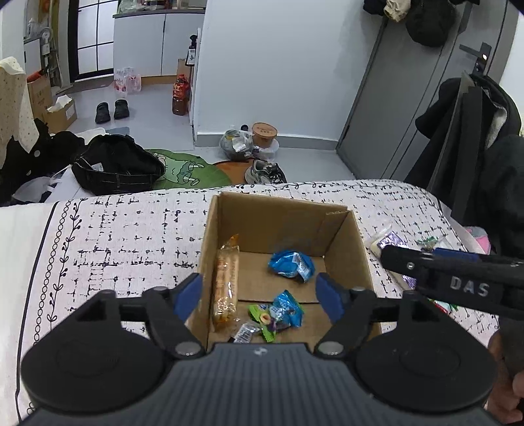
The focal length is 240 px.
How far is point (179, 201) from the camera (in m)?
0.36
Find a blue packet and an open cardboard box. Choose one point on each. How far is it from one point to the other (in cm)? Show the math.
Blue packet: at (291, 264), depth ~ 28.0 cm
Open cardboard box: at (341, 239), depth ~ 27.4 cm
Difference in the image plane ~ 6.4 cm
Depth difference = 28.0 - 27.4 = 0.6 cm
Straight-line distance = sqrt(difference in the image plane**2 + depth difference**2) = sqrt(6.4**2 + 0.6**2) = 6.4 cm
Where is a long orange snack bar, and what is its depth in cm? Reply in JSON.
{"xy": [225, 279], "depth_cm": 24.6}
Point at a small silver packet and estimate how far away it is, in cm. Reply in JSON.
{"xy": [245, 332], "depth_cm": 22.4}
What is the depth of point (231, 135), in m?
1.15
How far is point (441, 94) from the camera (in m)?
0.54
